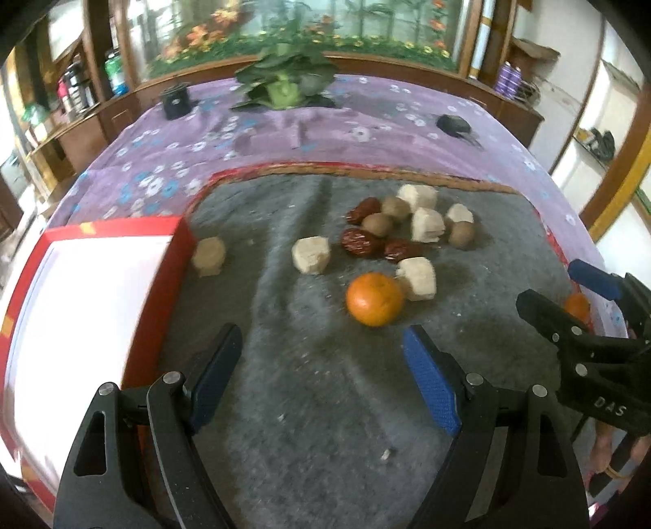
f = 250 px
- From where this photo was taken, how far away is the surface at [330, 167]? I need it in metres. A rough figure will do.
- ~0.23 meters
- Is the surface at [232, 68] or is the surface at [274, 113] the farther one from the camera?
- The surface at [232, 68]
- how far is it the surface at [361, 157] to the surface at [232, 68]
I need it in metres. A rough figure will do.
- ~1.13 meters
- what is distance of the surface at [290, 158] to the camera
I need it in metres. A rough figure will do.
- ~0.25 meters
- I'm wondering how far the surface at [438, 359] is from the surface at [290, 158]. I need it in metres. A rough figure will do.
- ~0.23 meters
